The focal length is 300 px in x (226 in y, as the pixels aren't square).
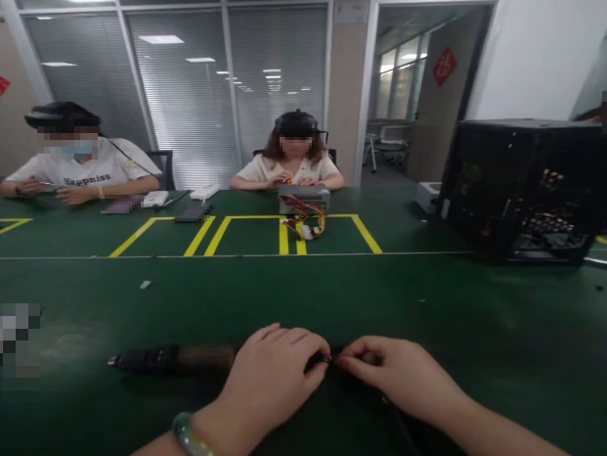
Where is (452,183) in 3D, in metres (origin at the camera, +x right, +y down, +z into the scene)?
(0.384, -0.158, 0.814)

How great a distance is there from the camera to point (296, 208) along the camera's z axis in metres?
0.865

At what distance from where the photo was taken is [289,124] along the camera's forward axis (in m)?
1.170

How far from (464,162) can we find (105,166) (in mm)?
1275

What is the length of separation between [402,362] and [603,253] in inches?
27.49

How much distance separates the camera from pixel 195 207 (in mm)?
1026

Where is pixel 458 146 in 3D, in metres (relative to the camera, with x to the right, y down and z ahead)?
(0.385, -0.274, 0.769)

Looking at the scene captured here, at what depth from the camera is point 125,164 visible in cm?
111.7

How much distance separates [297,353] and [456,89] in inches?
138.09

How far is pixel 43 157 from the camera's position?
3.621 ft

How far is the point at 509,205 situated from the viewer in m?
0.625

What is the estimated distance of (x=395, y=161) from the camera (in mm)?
4880

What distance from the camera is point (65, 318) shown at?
0.478 metres

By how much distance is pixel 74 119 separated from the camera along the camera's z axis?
96.8 cm

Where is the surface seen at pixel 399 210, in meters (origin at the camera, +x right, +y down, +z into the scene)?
(0.330, -0.088, 1.081)
